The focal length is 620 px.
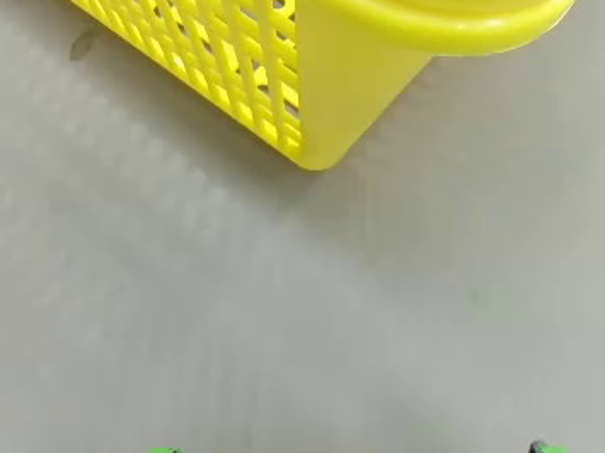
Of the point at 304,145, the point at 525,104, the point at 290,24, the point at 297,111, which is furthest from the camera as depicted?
the point at 525,104

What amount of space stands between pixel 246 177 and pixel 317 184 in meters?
0.031

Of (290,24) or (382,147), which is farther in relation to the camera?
(382,147)

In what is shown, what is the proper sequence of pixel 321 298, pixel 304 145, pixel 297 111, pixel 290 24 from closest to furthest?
pixel 290 24, pixel 297 111, pixel 304 145, pixel 321 298

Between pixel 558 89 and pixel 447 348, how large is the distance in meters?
0.144

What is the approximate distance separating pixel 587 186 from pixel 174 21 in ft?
0.665

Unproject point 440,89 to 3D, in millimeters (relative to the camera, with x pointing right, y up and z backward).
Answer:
(65, 66, -284)

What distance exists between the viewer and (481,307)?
0.260 m

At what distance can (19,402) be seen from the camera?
236 mm

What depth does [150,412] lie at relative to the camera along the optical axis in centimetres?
23.9

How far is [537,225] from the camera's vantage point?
10.67 inches

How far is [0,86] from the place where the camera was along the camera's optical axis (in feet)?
0.891

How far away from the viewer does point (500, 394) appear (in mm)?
250

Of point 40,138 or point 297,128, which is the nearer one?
point 297,128

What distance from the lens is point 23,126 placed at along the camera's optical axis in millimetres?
267

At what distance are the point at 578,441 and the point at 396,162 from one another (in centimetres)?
15.2

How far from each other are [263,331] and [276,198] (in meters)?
0.057

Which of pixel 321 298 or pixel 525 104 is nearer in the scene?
pixel 321 298

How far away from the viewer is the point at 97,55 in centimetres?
27.8

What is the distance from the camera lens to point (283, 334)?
0.824 ft

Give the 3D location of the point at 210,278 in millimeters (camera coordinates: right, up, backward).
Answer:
(-38, -21, -255)

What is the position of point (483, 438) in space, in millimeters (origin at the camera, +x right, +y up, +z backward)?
(76, -90, -245)
